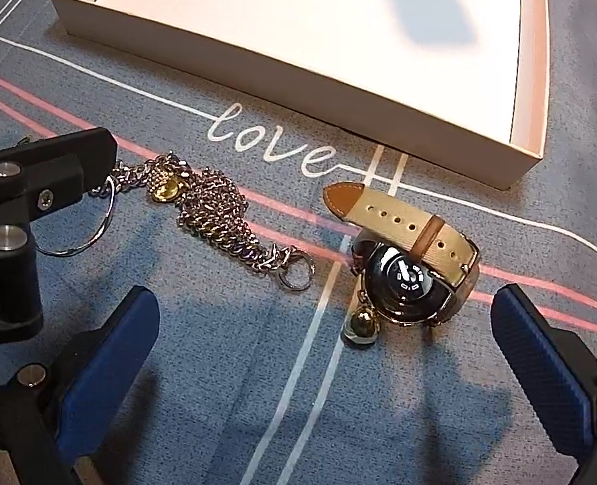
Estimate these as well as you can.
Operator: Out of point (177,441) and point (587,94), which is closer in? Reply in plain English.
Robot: Of point (587,94) and point (177,441), the one nearer the lens is point (177,441).
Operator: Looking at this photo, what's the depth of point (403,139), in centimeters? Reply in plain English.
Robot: The depth of point (403,139) is 19.1 cm.
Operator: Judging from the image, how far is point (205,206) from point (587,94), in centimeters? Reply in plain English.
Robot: Point (205,206) and point (587,94) are 25.2 cm apart.
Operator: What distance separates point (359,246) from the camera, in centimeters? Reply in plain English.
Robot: Point (359,246) lies at roughly 18.5 cm from the camera.
